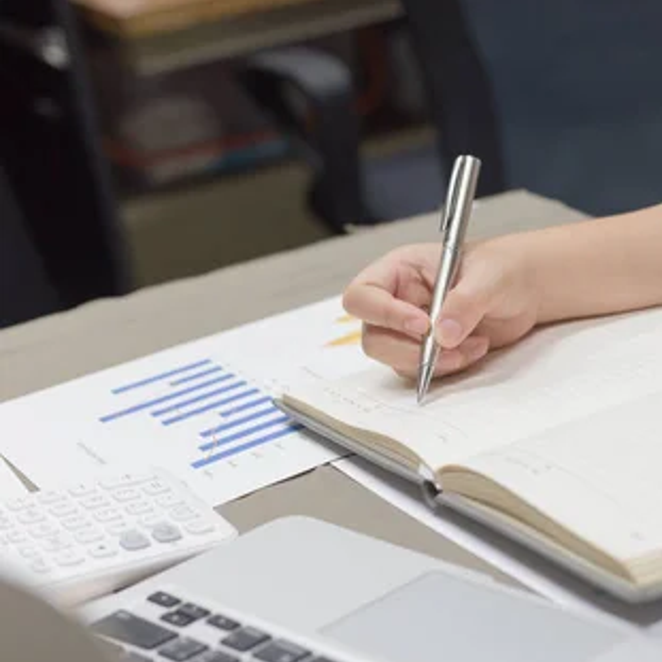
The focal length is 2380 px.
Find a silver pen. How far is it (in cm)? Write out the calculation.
Position in the image: (450, 256)
Edges: (418, 403), (469, 158)
Apparent size = sqrt((469 - 418)^2 + (403 - 158)^2) = 250 px
Real size ≈ 13.8 cm
Distance = focal length * real size / apparent size = 2380 * 13.8 / 250 = 131.4 cm
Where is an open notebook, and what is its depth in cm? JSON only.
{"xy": [637, 454], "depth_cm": 114.5}
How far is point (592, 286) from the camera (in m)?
1.36
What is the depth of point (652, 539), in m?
1.06
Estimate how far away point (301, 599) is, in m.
1.06
